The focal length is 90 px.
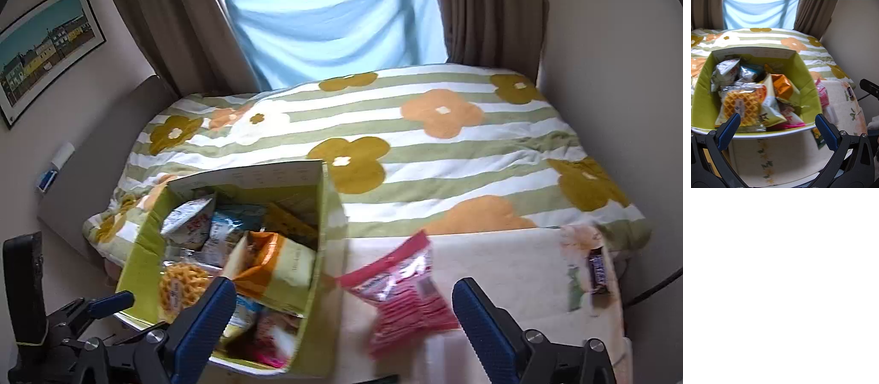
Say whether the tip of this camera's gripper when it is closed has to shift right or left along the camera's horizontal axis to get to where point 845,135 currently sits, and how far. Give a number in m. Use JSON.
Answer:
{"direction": "right", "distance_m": 0.069}

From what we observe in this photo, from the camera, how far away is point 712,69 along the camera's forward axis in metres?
0.21

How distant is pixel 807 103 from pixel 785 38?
0.91m

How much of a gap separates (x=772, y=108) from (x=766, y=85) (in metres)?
0.06

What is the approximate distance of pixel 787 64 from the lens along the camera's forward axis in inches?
13.00

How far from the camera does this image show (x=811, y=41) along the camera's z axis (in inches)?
39.84

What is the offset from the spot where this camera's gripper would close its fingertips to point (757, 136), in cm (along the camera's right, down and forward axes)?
(-3.8, 5.0, 1.2)

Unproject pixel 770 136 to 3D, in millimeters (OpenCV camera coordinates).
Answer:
(-26, 80, 151)

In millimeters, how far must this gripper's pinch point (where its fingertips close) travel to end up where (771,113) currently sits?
66

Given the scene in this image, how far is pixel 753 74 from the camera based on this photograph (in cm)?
25.7

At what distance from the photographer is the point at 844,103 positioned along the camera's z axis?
0.40 metres

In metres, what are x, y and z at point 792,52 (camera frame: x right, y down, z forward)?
(0.029, -0.148, 0.293)

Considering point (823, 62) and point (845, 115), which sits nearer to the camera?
point (845, 115)

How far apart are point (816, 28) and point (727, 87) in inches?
57.20

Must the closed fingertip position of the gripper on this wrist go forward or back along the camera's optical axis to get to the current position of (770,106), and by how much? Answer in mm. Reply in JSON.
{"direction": "forward", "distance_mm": 64}

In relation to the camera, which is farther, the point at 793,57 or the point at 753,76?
the point at 793,57

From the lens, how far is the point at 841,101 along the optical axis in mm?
405

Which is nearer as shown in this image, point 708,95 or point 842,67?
point 708,95

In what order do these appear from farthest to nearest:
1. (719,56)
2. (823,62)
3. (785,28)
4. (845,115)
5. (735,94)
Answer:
(785,28), (823,62), (845,115), (719,56), (735,94)

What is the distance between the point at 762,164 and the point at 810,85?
28.7cm

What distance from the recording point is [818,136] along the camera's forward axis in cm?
29.5

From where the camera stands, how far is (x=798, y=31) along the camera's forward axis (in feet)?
3.60

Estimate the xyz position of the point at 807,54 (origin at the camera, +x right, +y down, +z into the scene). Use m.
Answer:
(0.243, -0.403, 0.846)

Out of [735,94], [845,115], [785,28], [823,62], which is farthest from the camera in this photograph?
[785,28]

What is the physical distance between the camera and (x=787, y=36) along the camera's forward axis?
91.5 cm

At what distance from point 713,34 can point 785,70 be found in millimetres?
1139

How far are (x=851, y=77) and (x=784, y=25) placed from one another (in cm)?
121.4
